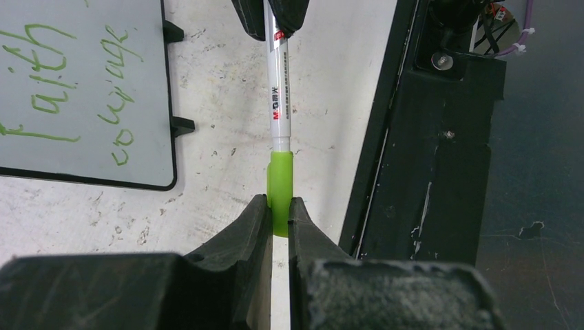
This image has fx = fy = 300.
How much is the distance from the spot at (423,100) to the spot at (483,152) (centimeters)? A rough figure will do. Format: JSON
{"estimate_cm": 10}
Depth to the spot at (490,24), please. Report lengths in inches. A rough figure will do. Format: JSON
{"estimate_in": 17}
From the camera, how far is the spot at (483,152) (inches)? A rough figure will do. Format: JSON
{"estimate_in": 15}
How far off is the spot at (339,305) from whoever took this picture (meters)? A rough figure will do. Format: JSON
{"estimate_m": 0.03}
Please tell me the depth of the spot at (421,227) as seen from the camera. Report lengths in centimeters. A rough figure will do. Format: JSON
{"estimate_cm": 36}
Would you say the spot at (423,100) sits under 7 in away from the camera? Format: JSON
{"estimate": false}
